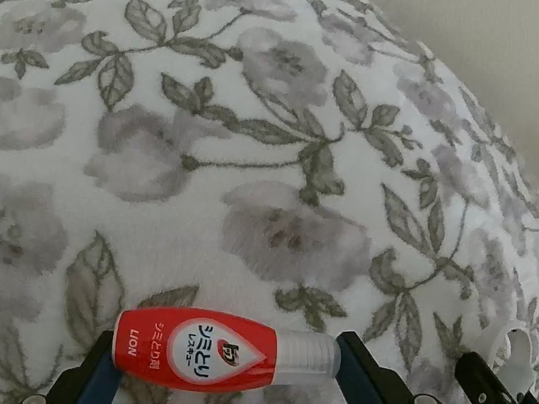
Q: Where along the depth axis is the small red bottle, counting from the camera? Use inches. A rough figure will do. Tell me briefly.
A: Approximately 4 in.
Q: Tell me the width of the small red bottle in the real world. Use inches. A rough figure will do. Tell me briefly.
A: Close to 1 in.
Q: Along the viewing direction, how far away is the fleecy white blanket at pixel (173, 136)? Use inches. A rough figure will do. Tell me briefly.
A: Its depth is about 6 in.
